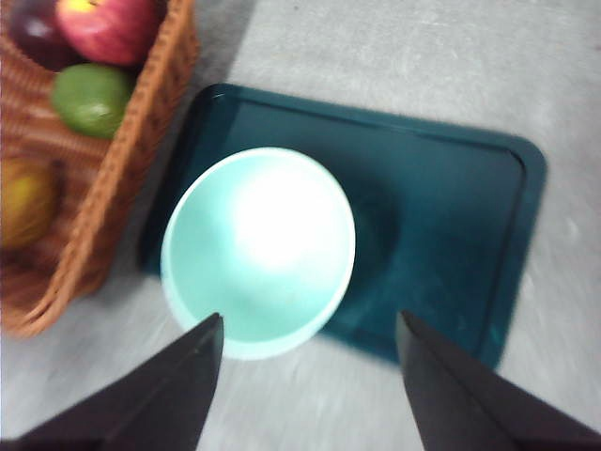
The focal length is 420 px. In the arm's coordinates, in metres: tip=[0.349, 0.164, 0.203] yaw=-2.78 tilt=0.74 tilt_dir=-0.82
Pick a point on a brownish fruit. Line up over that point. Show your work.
Brownish fruit: pixel (23, 200)
Spot straight below the gripper: (390, 343)
Error right in the image ≈ -0.252 m
Error up in the image ≈ 0.096 m
Image right, in the arm's axes = (cos(yaw), sin(yaw)) = (cos(-2.78), sin(-2.78)) = (-0.935, -0.354)
Image up, in the arm's axes = (-sin(yaw), cos(yaw)) = (0.354, -0.935)
Move = error right × image right + error up × image up = -0.252 × (-0.935, -0.354) + 0.096 × (0.354, -0.935) = (0.270, -0.001) m
Goal = tip + move = (0.349, 0.164) + (0.270, -0.001) = (0.619, 0.163) m
Length of the move = √(0.270² + (-0.001)²) = 0.270 m
Lined up before the move (within 0.02 m)? 0.270 ≥ 0.02, so no
